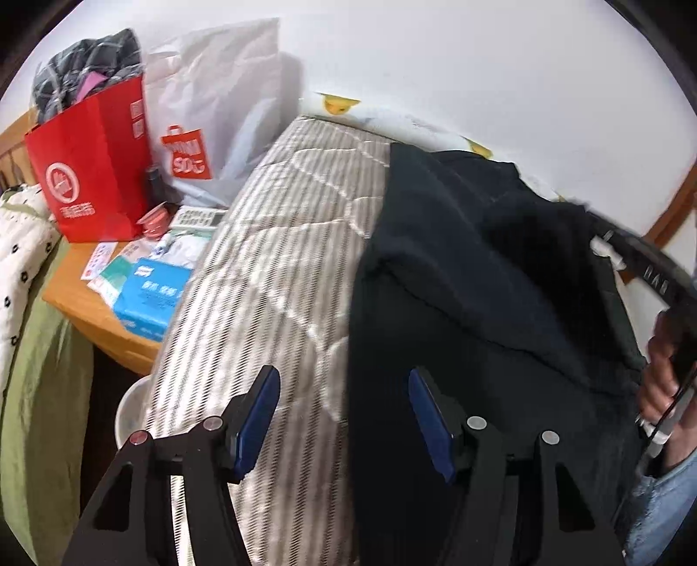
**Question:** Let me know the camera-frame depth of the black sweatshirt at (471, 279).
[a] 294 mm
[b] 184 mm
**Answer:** [b] 184 mm

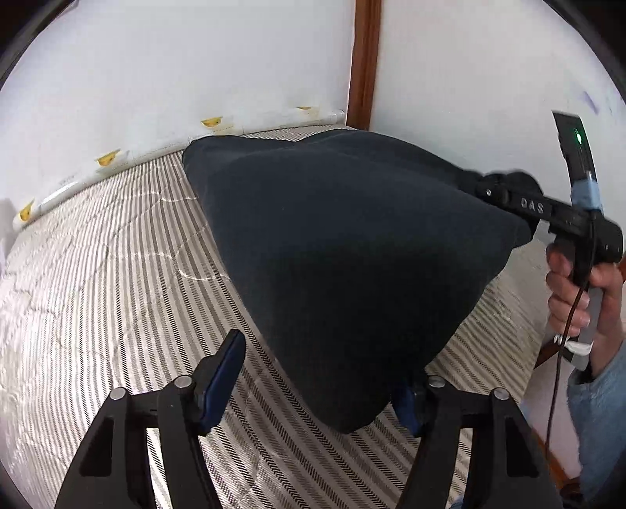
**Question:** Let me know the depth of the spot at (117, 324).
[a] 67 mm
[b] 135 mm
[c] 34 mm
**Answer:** [b] 135 mm

